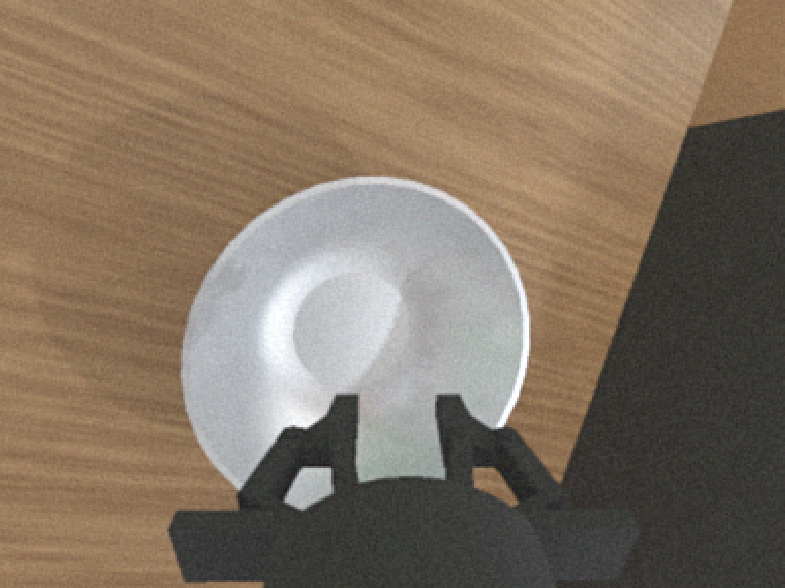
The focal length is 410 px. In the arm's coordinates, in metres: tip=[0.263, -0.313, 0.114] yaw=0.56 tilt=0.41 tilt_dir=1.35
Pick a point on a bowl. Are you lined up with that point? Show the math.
Bowl: pixel (354, 322)
Spot straight below the gripper: (348, 339)
Offset right in the image: about 0.004 m
Offset up in the image: about 0.010 m
Image right, in the arm's axes = (cos(yaw), sin(yaw)) = (cos(0.56), sin(0.56)) = (0.847, 0.531)
Image up, in the arm's axes = (-sin(yaw), cos(yaw)) = (-0.531, 0.847)
Move = offset right * image right + offset up * image up = 0.004 * (0.847, 0.531) + 0.010 * (-0.531, 0.847) = (-0.002, 0.011) m
Goal = tip + move = (0.263, -0.313) + (-0.002, 0.011) = (0.261, -0.302) m
Distance to move = sqrt((-0.002)^2 + 0.011^2) = 0.011 m
Lined up (within 0.02 m)? 0.011 < 0.02, so yes
